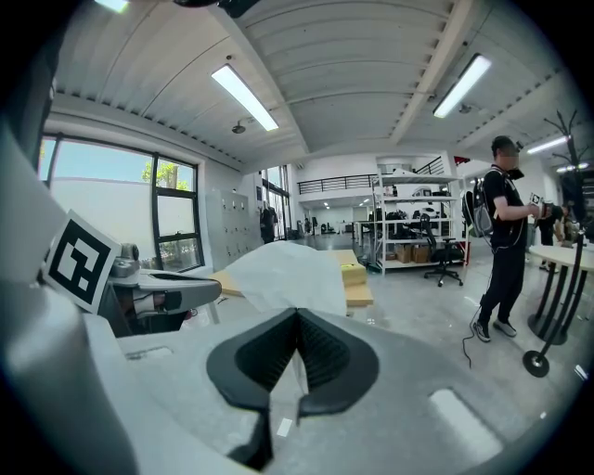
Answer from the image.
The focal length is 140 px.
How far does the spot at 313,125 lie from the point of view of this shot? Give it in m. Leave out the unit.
2.12
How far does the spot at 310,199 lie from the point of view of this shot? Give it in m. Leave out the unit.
5.20
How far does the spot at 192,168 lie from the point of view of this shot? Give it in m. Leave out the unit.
2.29
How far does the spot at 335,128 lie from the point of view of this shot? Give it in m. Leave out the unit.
2.21
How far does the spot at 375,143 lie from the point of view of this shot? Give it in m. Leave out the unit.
2.50
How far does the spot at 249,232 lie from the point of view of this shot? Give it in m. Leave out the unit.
3.00
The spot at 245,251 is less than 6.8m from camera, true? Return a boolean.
True
